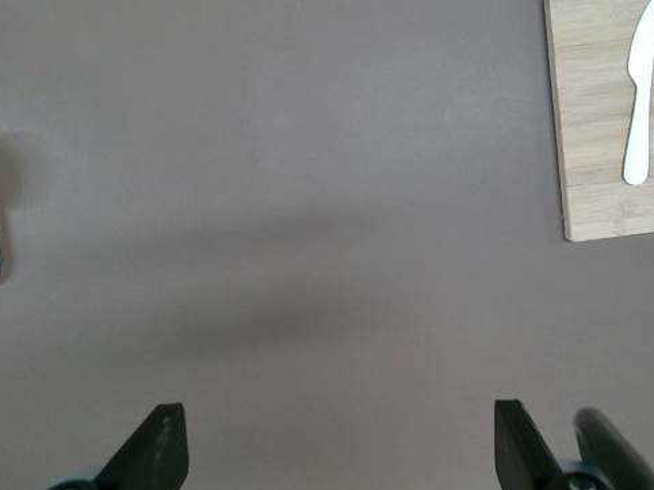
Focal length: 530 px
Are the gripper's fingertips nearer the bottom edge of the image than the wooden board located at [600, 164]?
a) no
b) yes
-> b) yes
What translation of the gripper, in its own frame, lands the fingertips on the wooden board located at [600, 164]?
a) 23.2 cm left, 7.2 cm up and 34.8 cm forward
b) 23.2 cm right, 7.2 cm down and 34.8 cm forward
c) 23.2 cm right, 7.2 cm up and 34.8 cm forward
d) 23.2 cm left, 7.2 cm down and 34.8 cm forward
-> c) 23.2 cm right, 7.2 cm up and 34.8 cm forward
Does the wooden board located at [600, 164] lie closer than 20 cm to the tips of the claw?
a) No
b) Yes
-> a) No
